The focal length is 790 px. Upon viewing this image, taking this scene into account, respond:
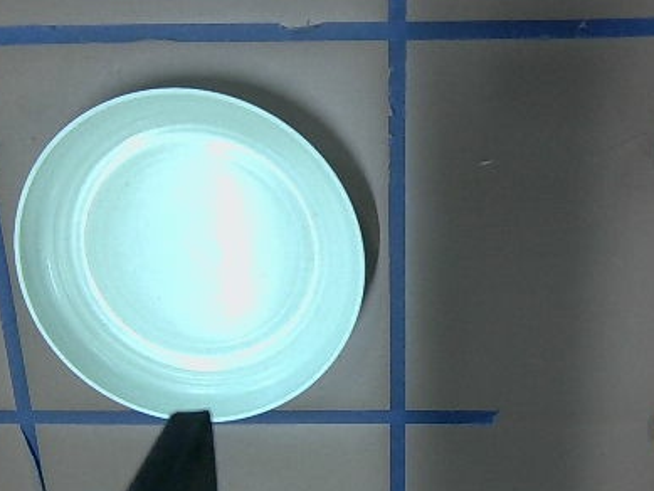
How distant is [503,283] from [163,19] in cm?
24.0

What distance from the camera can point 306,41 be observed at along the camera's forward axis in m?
0.424

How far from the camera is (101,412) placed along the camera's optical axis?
0.509 m

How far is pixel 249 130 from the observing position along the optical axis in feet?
1.410

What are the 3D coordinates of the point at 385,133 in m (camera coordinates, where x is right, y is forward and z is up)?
(0.033, 0.436, 0.062)

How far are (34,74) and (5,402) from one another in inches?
8.19

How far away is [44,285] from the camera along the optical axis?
0.465m

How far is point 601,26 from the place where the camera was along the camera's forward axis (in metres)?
0.407

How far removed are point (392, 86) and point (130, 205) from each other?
6.42 inches

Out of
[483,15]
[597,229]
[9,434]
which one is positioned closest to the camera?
[483,15]

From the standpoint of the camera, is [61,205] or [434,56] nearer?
[434,56]

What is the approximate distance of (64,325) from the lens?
472 millimetres

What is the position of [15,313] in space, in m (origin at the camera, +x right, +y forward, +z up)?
(-0.186, 0.491, -0.041)

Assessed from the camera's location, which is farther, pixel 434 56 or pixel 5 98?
pixel 5 98

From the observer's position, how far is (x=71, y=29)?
0.435 metres

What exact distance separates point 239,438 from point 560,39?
0.309 metres

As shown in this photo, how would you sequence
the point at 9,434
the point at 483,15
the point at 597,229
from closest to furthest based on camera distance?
the point at 483,15, the point at 597,229, the point at 9,434

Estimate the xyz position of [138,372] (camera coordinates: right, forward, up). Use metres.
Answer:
(-0.112, 0.481, -0.076)

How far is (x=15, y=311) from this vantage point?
19.33 inches

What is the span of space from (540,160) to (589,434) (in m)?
0.180

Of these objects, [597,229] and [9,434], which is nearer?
[597,229]

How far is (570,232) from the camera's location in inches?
17.48

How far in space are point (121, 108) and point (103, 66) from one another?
30 mm
